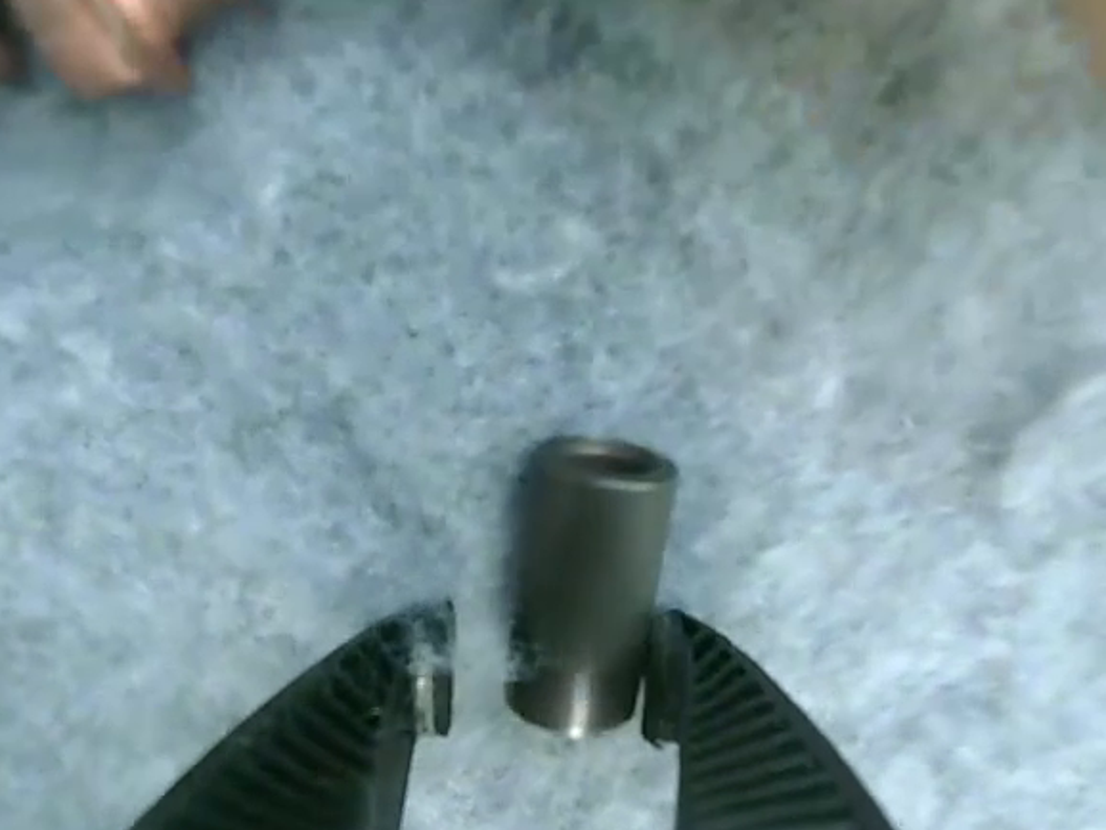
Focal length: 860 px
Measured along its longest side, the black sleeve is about 3.8 cm.
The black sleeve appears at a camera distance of 10.4 cm.
